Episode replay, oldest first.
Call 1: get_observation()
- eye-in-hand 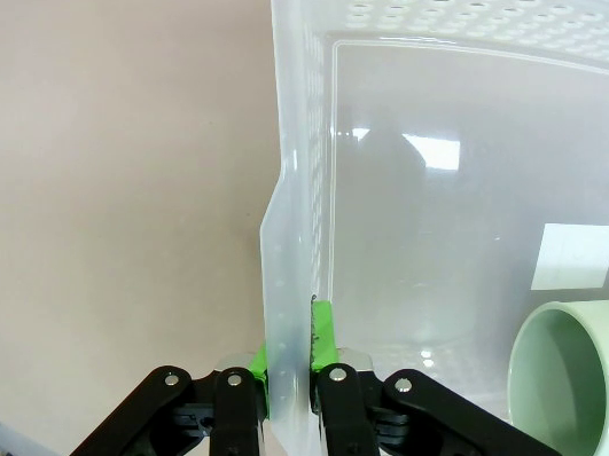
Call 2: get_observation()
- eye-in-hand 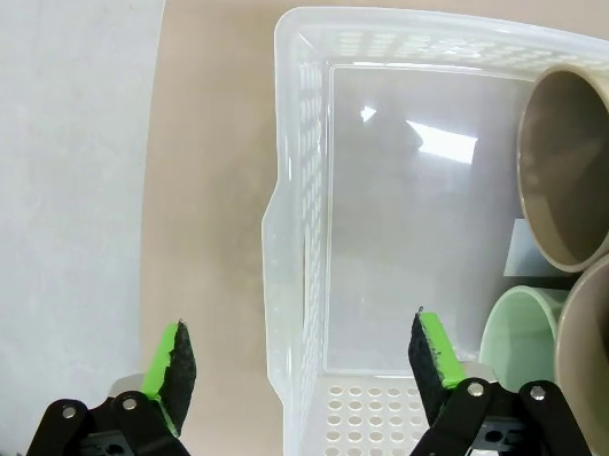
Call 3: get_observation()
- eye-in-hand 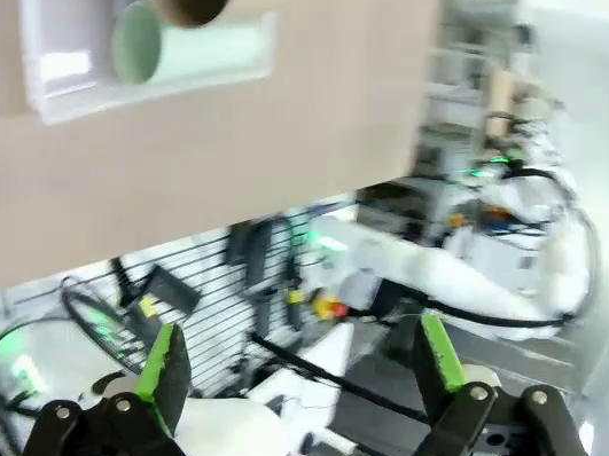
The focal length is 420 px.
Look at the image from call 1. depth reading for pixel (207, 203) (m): 0.23
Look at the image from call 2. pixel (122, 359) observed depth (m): 1.47
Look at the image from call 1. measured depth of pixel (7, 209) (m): 0.26
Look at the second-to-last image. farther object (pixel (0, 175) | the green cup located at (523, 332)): pixel (0, 175)
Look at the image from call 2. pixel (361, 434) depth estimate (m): 0.22
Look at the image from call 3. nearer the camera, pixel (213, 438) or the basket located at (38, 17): basket located at (38, 17)
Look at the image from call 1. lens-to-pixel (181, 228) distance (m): 0.24
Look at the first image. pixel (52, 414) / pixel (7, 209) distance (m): 0.22
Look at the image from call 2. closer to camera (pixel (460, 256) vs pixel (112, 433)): pixel (112, 433)
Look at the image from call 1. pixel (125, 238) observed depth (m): 0.25
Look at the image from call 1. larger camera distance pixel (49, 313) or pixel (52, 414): pixel (52, 414)
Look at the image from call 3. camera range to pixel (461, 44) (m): 3.35
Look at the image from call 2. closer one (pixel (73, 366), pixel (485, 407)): pixel (485, 407)
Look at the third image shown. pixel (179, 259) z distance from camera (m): 0.77
